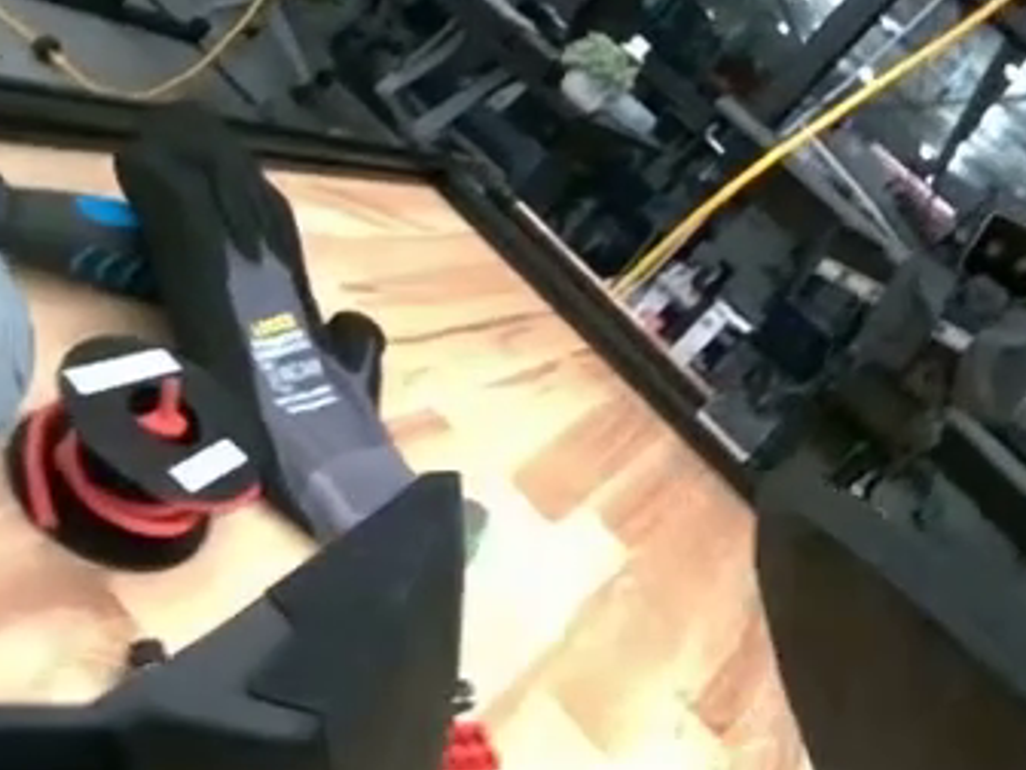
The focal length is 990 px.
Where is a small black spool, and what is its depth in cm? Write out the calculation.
Pixel: (163, 478)
Opposite edges: (53, 534), (210, 377)
Span in the image = √((210 − 53)² + (534 − 377)²) = 222 px
Physical span ≈ 7.0 cm
Distance from the camera = focal length × physical span / span in the image = 990 × 7.0 / 222 = 31.2 cm
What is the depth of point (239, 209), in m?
0.418
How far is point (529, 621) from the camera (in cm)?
42.5
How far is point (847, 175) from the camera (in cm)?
121.1
